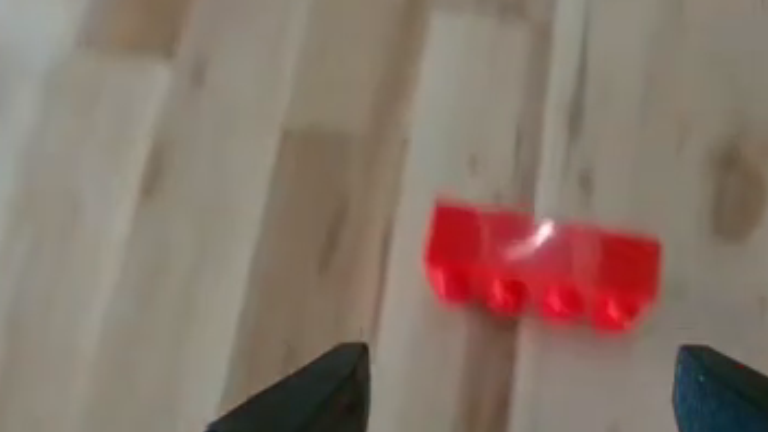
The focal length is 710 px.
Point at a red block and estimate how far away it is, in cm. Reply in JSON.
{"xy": [520, 262], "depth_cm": 19.1}
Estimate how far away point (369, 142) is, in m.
0.234
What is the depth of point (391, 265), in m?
0.223
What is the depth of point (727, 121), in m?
0.232
